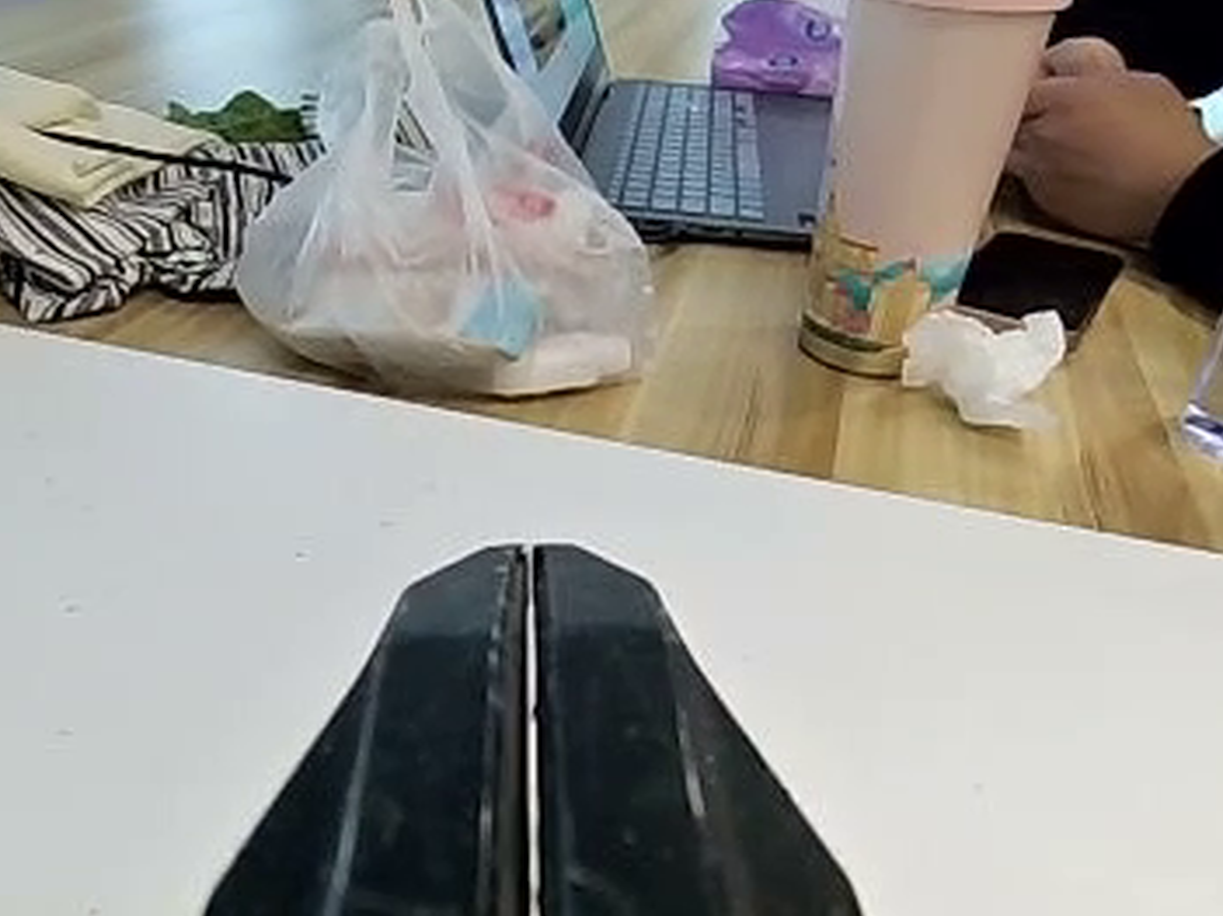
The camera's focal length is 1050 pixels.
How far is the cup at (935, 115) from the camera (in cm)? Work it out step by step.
Physical span ≈ 7.6 cm
Edge pixels: (838, 78), (1007, 143)
Span in pixels = √((1007 - 838)² + (143 - 78)²) = 181 px
Distance = focal length · physical span / span in pixels = 1050 · 7.6 / 181 = 44.1 cm
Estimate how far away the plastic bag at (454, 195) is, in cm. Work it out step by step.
Physical span ≈ 16.8 cm
Edge pixels: (323, 137), (654, 284)
Span in pixels = √((654 - 323)² + (284 - 137)²) = 362 px
Distance = focal length · physical span / span in pixels = 1050 · 16.8 / 362 = 48.7 cm
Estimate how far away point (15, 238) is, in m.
0.50
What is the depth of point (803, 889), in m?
0.06
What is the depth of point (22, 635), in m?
0.32
